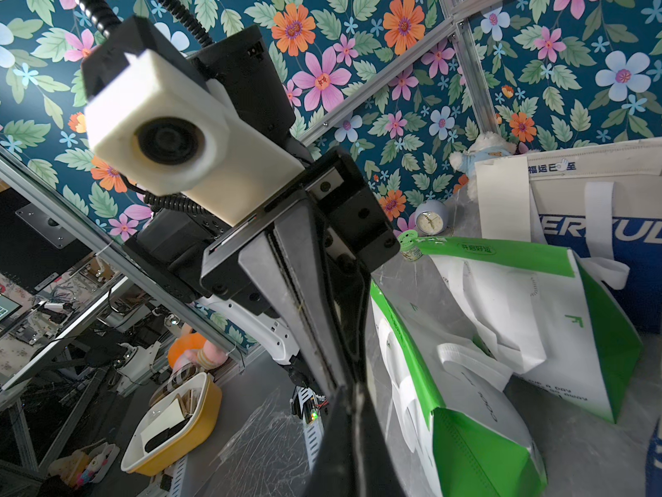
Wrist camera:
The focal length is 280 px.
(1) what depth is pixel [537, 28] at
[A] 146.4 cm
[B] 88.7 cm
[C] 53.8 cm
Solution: C
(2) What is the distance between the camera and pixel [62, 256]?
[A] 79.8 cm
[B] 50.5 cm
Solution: A
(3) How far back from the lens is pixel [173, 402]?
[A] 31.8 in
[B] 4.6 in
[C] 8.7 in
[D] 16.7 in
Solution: A
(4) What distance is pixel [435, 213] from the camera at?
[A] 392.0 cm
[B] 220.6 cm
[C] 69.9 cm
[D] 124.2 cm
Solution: C
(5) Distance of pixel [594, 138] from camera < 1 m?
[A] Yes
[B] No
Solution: A
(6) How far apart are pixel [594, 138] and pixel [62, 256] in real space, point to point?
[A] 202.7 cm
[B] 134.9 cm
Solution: B
